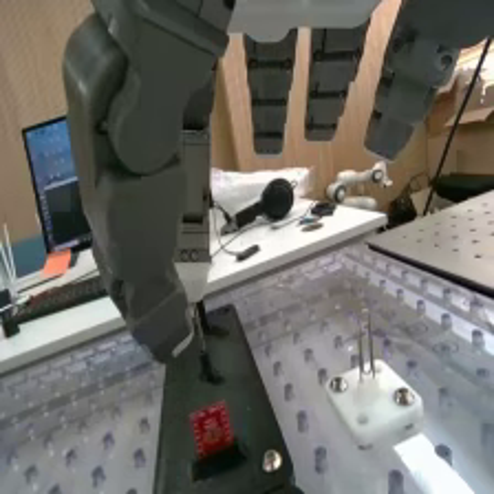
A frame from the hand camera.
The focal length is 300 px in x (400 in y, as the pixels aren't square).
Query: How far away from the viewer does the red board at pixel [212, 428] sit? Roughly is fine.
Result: About 0.16 metres.
